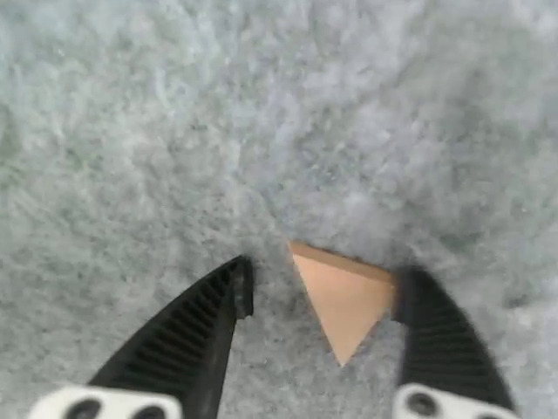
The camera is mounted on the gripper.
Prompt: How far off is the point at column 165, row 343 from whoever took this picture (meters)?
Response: 0.089 m

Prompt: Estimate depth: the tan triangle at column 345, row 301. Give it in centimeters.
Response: 11.7 cm

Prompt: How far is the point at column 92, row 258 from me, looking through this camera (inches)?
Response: 4.2 in

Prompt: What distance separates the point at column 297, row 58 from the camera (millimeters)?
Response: 89 mm

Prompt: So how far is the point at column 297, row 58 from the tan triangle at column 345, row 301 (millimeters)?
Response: 69 mm

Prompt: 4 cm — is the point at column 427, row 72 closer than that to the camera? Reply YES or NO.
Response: NO

